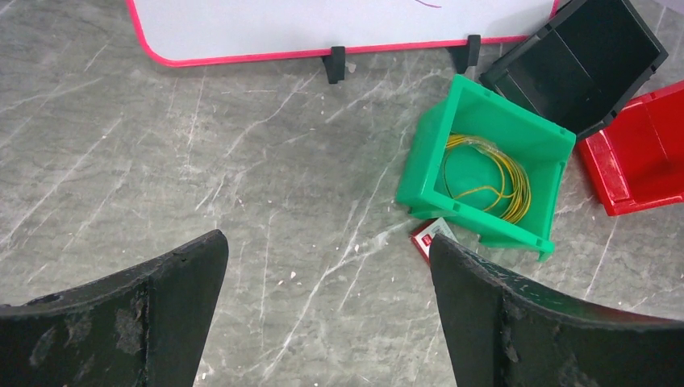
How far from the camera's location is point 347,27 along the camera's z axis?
12.95 inches

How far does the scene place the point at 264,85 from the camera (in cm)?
34.2

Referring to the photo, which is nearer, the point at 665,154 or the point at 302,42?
the point at 302,42

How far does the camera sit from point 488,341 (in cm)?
8.9

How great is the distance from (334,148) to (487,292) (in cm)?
27.6

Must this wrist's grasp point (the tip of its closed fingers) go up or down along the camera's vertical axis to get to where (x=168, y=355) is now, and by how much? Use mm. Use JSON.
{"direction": "down", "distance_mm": 28}

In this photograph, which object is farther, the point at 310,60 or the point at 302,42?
the point at 310,60

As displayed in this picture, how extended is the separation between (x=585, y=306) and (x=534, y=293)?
11 millimetres

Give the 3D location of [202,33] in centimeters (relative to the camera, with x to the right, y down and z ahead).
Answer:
(-12.1, -14.1, 30.0)

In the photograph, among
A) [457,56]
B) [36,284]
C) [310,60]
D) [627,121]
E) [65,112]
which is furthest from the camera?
[627,121]

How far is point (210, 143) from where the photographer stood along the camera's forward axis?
32.1 centimetres

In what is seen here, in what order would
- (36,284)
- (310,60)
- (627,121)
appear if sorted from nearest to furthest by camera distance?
(36,284)
(310,60)
(627,121)

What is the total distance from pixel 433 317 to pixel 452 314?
10.29 inches

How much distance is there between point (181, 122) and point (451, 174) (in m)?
0.28

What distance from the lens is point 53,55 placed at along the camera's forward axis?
29.6 centimetres

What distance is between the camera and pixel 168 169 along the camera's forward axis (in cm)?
30.8

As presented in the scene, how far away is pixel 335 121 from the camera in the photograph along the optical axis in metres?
0.36

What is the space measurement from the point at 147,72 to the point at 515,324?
351 millimetres

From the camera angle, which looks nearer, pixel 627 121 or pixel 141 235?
pixel 141 235

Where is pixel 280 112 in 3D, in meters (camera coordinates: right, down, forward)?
(-0.060, -0.082, 0.343)

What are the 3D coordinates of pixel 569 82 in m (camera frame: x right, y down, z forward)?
(0.297, -0.147, 0.449)

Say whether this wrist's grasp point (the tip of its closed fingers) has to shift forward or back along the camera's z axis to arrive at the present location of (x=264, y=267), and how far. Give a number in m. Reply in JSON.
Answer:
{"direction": "forward", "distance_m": 0.170}

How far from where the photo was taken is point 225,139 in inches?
12.80

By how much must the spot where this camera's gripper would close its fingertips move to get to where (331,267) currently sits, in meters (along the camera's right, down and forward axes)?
(-0.003, 0.052, 0.187)

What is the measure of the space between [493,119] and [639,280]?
1.017 feet

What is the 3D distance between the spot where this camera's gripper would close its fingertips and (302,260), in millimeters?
188

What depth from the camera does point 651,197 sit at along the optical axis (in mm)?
390
